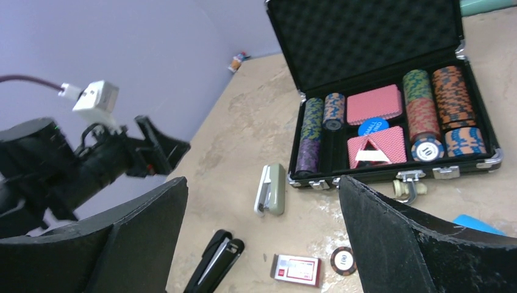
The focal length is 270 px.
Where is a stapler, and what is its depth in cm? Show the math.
Pixel: (270, 201)
Opposite edges: (258, 189), (285, 190)
Apparent span = sqrt((285 - 258)**2 + (190 - 189)**2) = 27 px
Physical span ~ 5.1 cm
Distance from the camera = focal length * physical span / apparent span = 270 * 5.1 / 27 = 51.0 cm
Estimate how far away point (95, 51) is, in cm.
67.8
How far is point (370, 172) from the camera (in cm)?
39.5
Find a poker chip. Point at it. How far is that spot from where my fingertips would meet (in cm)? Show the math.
Where the fingertips would meet: pixel (260, 197), depth ~ 14.8 cm
Poker chip: pixel (343, 265), depth ~ 37.4 cm
Ahead = object depth - fingertip depth = 37.4 - 14.8 = 22.6 cm
Right of the fingertips ~ 11.6 cm
Down from the fingertips ~ 13.7 cm
Straight-line distance = sqrt(ahead**2 + right**2 + down**2) = sqrt(22.6**2 + 11.6**2 + 13.7**2) = 28.9 cm
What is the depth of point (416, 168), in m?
0.361
